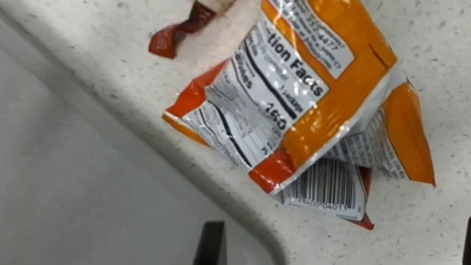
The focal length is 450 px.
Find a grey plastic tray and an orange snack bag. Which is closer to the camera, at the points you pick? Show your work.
Grey plastic tray: pixel (31, 210), depth ≈ 26.6 cm
Orange snack bag: pixel (308, 82), depth ≈ 15.5 cm
Depths: 15.5 < 26.6
Closer to the camera: orange snack bag
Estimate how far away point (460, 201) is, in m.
0.265
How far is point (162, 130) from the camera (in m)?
0.237
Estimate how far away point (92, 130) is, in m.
0.233
